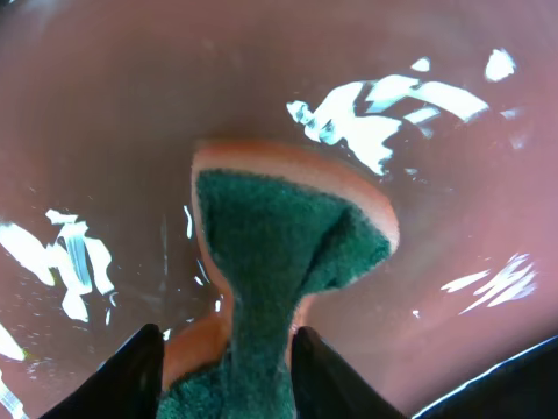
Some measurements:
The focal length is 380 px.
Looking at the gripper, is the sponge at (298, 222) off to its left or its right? Right.
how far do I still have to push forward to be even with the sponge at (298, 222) 0.9 cm.
